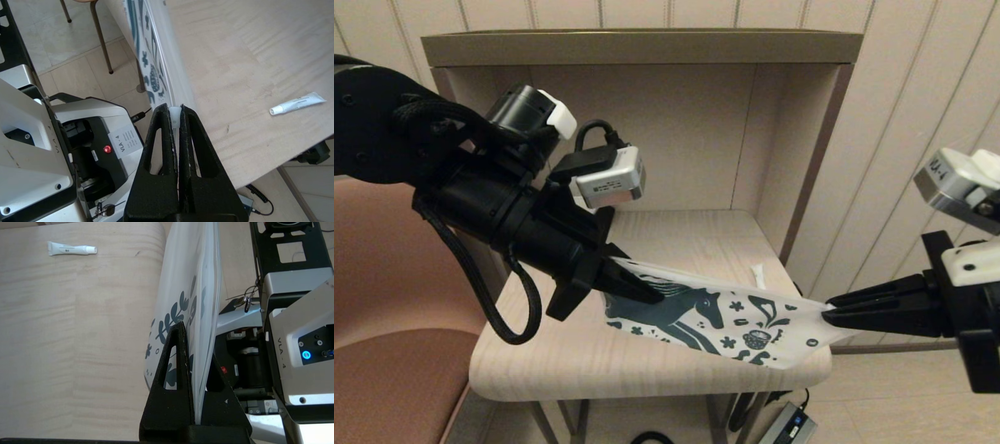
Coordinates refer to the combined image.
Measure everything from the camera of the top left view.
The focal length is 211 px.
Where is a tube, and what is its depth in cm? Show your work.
Location: (297, 103)
Edges: (269, 111), (320, 96)
Span in the image = √((320 - 269)² + (111 - 96)²) = 53 px
Physical span ≈ 6.8 cm
Depth = focal length · physical span / span in the image = 211 · 6.8 / 53 = 27.1 cm
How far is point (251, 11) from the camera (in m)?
0.307
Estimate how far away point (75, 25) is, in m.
1.228
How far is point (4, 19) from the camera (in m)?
0.495
